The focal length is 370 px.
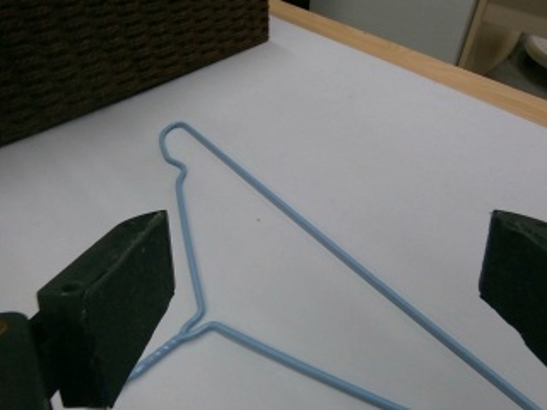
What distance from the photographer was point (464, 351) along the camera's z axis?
210mm

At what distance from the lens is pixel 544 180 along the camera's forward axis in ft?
0.993

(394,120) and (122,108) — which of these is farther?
(122,108)

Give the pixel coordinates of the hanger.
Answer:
[308, 226]

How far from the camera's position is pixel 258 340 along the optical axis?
0.223m

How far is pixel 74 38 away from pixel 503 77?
173.4 cm

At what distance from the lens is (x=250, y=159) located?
0.337 m

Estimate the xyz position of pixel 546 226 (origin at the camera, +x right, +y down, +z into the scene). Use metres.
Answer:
(0.062, 0.005, 0.080)

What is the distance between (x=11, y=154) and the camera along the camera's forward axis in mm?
353

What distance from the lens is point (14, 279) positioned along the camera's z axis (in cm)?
26.0

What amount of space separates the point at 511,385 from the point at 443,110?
0.901 ft

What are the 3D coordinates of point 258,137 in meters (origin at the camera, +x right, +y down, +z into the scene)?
(-0.013, -0.065, 0.359)

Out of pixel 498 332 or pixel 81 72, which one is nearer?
pixel 498 332

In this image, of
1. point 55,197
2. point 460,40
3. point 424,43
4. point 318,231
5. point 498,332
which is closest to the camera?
point 498,332

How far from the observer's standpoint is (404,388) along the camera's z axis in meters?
0.199

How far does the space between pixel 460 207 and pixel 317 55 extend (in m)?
0.284

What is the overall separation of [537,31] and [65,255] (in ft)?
4.840

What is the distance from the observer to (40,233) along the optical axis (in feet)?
0.942
